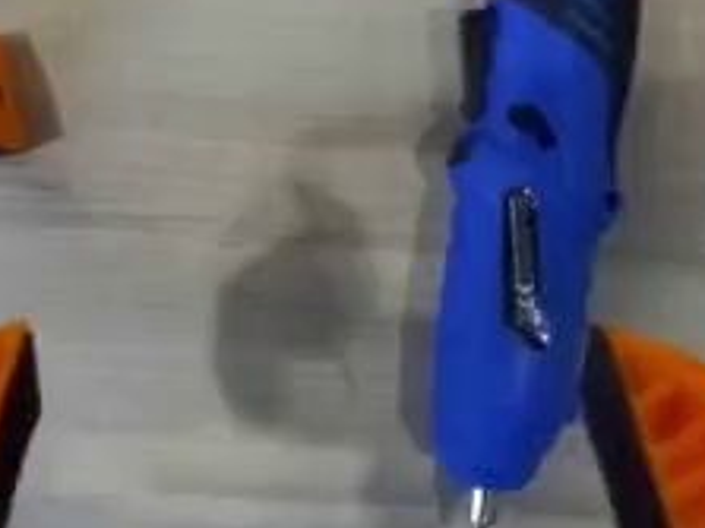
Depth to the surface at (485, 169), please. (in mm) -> Around 352 mm
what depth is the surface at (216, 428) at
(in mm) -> Around 398 mm
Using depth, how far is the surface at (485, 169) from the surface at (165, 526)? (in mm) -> Around 167 mm
